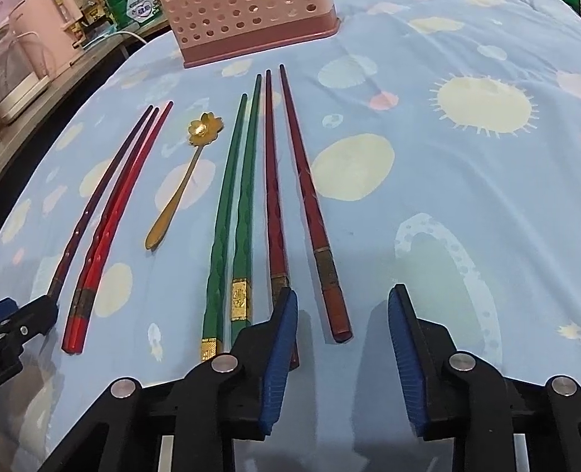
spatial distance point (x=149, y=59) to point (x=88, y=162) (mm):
252
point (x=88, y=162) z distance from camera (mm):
296
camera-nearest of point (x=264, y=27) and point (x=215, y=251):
point (x=215, y=251)
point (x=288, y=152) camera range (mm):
199
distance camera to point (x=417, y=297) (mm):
123
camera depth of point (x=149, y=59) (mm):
453
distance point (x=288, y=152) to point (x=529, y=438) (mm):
182
